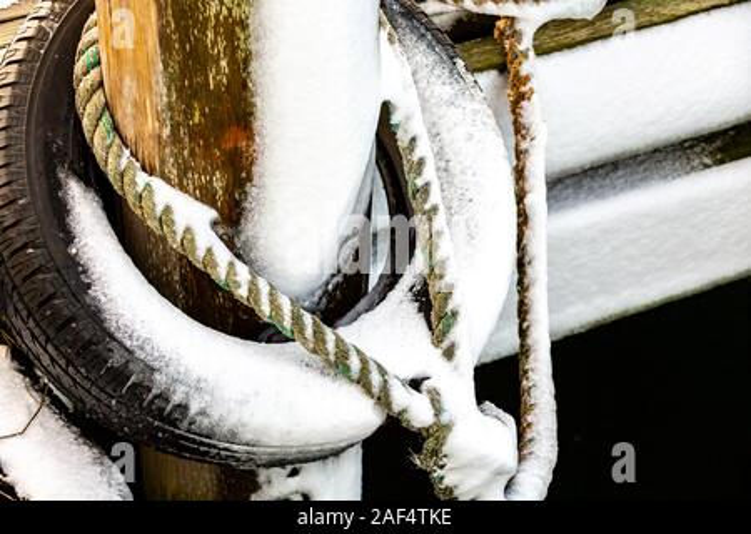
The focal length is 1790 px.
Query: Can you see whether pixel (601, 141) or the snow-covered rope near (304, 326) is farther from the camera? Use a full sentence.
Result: Looking at pixel (601, 141) and the snow-covered rope near (304, 326), the one further back is pixel (601, 141).
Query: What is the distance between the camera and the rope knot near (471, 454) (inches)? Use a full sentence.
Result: The depth of the rope knot near (471, 454) is 74.6 inches.
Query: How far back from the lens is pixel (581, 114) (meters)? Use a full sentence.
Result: The camera sees pixel (581, 114) at a depth of 2.393 meters.
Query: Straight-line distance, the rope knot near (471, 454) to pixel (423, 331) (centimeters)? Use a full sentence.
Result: The distance separating the rope knot near (471, 454) and pixel (423, 331) is roughly 14.3 centimeters.
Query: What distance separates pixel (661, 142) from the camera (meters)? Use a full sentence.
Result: Pixel (661, 142) appears at a camera distance of 2.515 meters.
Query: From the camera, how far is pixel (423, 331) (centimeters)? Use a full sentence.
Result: Measured from the camera, pixel (423, 331) is 187.7 centimeters away.
